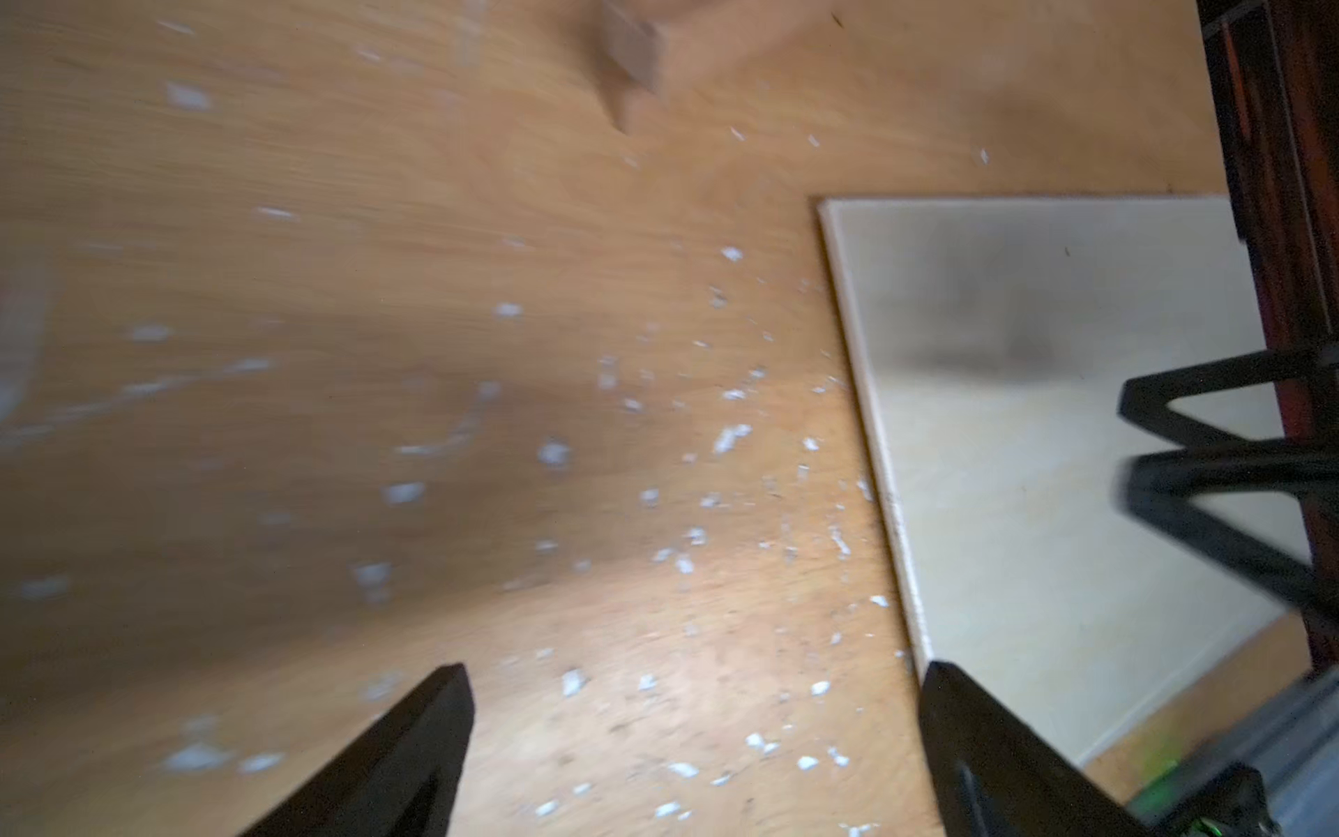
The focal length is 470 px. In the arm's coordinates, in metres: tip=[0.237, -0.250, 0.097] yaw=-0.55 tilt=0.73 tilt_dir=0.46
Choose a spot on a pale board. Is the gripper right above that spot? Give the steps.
Pale board: pixel (1011, 303)
Where the gripper would land: (582, 599)
Error right in the image ~ 0.256 m
Error up in the image ~ 0.143 m
Image right, in the arm's axes = (cos(yaw), sin(yaw)) = (cos(-0.55), sin(-0.55)) = (0.853, -0.523)
Image up, in the arm's axes = (-sin(yaw), cos(yaw)) = (0.523, 0.853)
Move = error right * image right + error up * image up = 0.256 * (0.853, -0.523) + 0.143 * (0.523, 0.853) = (0.293, -0.012) m
Goal = tip + move = (0.237, -0.250) + (0.293, -0.012) = (0.530, -0.262) m
Distance to move = sqrt(0.293**2 + (-0.012)**2) = 0.293 m
Lined up (within 0.02 m)? 0.293 >= 0.02, so no
